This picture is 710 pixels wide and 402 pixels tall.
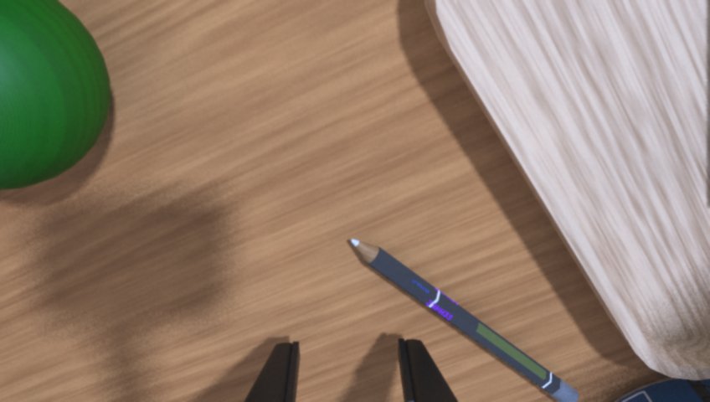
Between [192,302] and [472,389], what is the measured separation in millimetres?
113

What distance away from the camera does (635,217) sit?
176 millimetres

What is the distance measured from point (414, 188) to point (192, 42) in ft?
0.262

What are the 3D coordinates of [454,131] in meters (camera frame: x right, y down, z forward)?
(0.031, -0.022, 0.164)

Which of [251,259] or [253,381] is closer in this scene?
[251,259]

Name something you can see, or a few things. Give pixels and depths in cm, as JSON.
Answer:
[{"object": "pencil", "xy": [465, 321], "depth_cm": 18.7}]

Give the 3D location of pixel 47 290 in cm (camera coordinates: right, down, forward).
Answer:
(-10.7, 3.1, 18.4)

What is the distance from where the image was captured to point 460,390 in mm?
211

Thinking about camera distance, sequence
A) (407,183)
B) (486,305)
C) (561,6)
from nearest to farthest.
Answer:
(561,6), (407,183), (486,305)

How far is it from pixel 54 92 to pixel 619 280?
181 mm

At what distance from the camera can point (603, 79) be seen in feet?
0.510

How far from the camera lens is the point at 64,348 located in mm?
195

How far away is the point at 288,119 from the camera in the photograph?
16.1cm

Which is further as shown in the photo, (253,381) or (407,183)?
(253,381)

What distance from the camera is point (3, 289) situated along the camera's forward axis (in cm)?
18.3

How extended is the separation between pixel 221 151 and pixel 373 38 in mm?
57

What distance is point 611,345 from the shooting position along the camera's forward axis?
0.666 ft

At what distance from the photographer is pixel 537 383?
20.1 centimetres
